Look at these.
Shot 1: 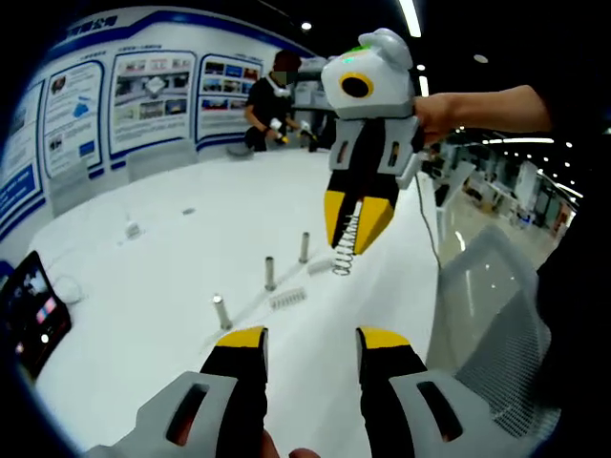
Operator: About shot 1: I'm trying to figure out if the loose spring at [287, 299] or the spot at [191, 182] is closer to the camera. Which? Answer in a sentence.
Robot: The closer one is the loose spring at [287, 299].
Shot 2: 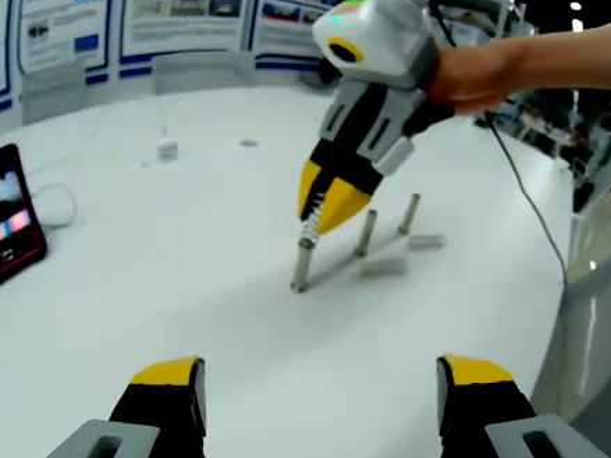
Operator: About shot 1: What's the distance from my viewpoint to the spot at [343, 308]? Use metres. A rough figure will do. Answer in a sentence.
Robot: I'd estimate 0.27 m.
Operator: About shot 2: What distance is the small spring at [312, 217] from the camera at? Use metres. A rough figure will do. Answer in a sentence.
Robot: I'd say 0.24 m.
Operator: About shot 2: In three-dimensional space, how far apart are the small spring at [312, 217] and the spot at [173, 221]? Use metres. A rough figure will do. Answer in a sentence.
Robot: It's about 0.19 m.
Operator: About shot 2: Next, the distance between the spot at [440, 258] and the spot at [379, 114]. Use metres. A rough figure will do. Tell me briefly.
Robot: 0.22 m
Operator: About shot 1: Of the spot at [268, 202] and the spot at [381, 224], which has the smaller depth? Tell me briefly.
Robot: The spot at [381, 224], it seems.
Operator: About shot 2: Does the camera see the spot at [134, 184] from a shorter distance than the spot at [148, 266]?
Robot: No
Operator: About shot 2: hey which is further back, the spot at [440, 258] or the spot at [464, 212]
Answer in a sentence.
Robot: That's the spot at [464, 212].
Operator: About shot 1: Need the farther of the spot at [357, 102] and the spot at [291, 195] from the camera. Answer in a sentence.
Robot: That would be the spot at [291, 195].
